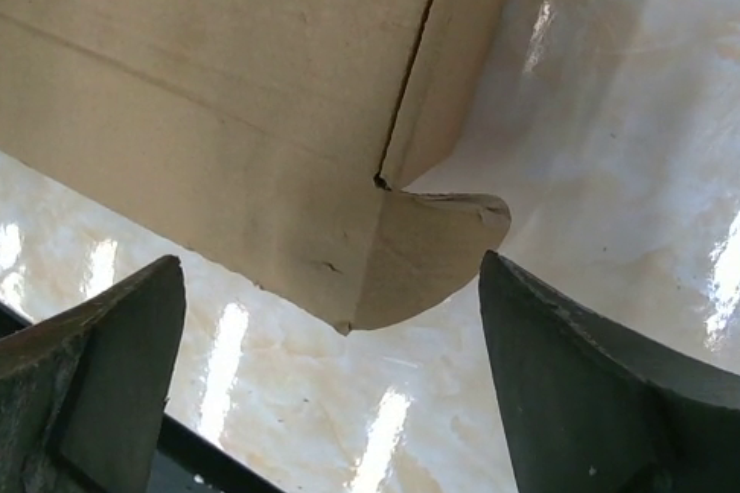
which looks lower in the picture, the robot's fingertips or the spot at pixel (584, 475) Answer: The spot at pixel (584, 475).
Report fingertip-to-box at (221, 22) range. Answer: Roughly 6.7 centimetres.
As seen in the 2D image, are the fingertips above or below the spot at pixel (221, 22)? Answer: Below.
